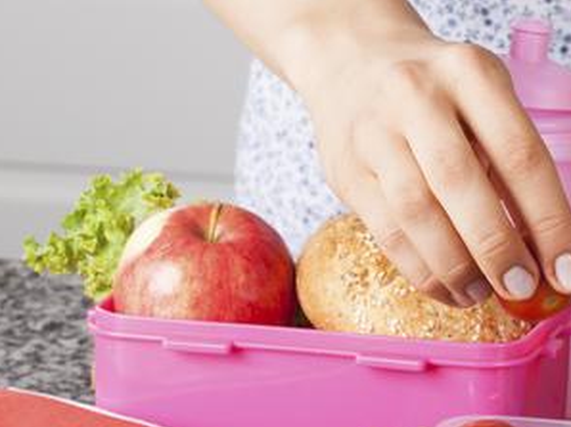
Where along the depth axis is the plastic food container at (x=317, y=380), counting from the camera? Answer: 1.28 metres
